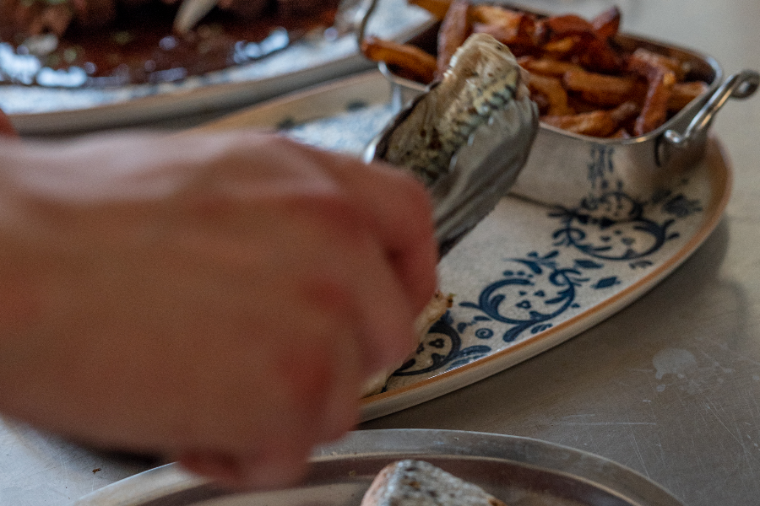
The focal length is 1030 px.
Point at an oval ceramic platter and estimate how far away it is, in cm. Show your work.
Position in the image: (517, 249)
Opposite edges: (209, 126), (656, 282)
Size in the image = sqrt((656 - 209)^2 + (282 - 126)^2) = 473 px
Actual size: about 23.8 cm
Depth = focal length * actual size / size in the image = 1030 * 23.8 / 473 = 51.8 cm
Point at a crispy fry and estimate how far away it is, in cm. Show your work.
Position in the image: (594, 121)
Opposite edges: (543, 121), (635, 115)
Size in the image = sqrt((635 - 543)^2 + (121 - 115)^2) = 92 px
Actual size: about 4.8 cm
Depth = focal length * actual size / size in the image = 1030 * 4.8 / 92 = 53.7 cm
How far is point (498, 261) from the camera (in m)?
0.52
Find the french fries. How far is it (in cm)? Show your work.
Position in the image: (402, 58)
Opposite edges: (361, 42), (435, 72)
Size in the image = sqrt((435 - 361)^2 + (72 - 42)^2) = 80 px
Actual size: about 4.4 cm
Depth = focal length * actual size / size in the image = 1030 * 4.4 / 80 = 56.6 cm
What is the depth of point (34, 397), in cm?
26.1
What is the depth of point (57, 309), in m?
0.26
